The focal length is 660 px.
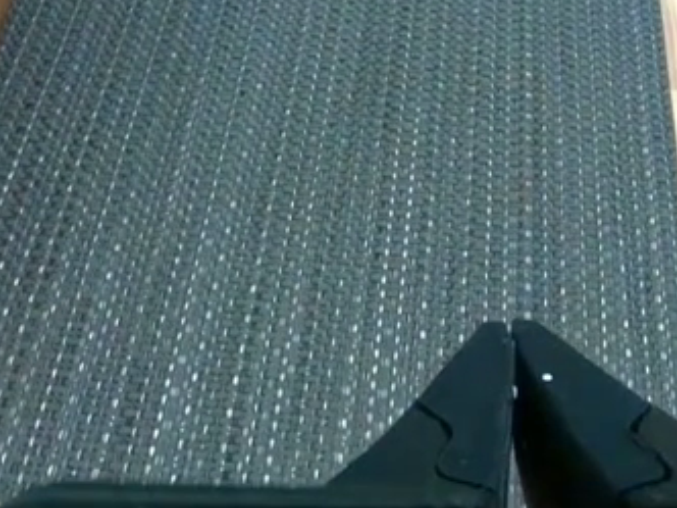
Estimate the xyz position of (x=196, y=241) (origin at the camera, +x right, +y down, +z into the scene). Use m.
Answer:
(-0.051, -0.005, 0.251)

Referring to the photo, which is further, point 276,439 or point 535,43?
point 535,43

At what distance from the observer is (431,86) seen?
0.280 m

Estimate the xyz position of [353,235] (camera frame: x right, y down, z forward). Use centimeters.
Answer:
(0.7, -0.7, 25.2)

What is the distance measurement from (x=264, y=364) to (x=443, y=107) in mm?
129

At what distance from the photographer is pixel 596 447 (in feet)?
0.205

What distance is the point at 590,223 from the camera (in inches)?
9.99

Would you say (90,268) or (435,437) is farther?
(90,268)

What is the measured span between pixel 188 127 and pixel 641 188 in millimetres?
186

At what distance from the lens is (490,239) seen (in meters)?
0.252

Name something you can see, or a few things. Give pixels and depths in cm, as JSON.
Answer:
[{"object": "grey mat", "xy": [321, 149], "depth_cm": 26.7}]

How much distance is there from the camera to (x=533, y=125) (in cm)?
27.1

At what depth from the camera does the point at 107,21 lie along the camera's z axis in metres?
0.290

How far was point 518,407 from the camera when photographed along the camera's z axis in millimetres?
87

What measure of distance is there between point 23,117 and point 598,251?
23.0 centimetres

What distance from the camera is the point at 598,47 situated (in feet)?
0.944

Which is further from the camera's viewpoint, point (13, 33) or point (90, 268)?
point (13, 33)

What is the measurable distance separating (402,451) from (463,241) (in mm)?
194
